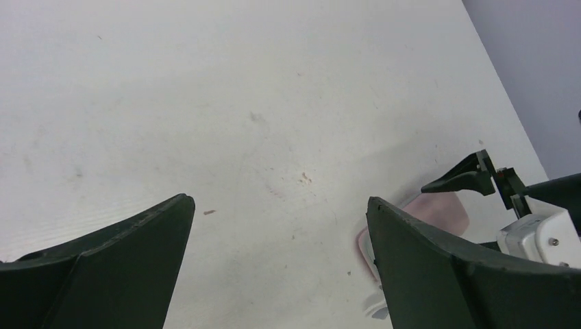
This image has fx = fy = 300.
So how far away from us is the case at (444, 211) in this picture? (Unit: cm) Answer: About 44.7 centimetres.
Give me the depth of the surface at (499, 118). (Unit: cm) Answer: About 62.0 centimetres.
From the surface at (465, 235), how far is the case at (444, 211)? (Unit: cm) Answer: About 6.9 centimetres.
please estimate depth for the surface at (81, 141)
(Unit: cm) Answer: About 28.0 centimetres.
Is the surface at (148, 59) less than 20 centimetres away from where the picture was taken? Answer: No.
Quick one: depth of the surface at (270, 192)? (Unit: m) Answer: About 0.349 metres.
